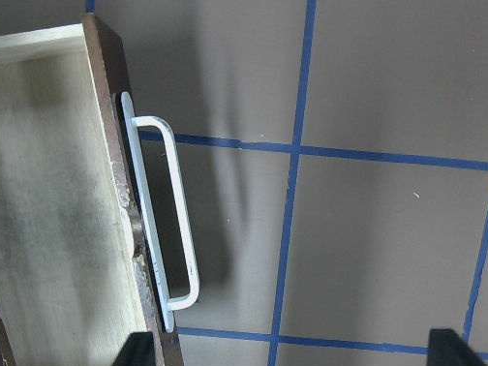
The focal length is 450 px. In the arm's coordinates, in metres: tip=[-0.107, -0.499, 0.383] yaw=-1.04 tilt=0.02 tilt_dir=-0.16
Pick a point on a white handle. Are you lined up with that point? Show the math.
White handle: at (132, 123)
Going straight down, the gripper lands at: (269, 203)
Error right in the picture ≈ -0.111 m
Error up in the picture ≈ 0.086 m
Picture right, in the arm's axes = (cos(yaw), sin(yaw)) = (cos(-1.04), sin(-1.04)) = (0.506, -0.862)
Picture up, in the arm's axes = (-sin(yaw), cos(yaw)) = (0.862, 0.506)
Move = error right × picture right + error up × picture up = -0.111 × (0.506, -0.862) + 0.086 × (0.862, 0.506) = (0.018, 0.139) m
Target = tip + move = (-0.107, -0.499) + (0.018, 0.139) = (-0.089, -0.360) m
Distance to move = √(0.018² + 0.139²) = 0.140 m
Lined up (within 0.02 m)? 0.140 ≥ 0.02, so no
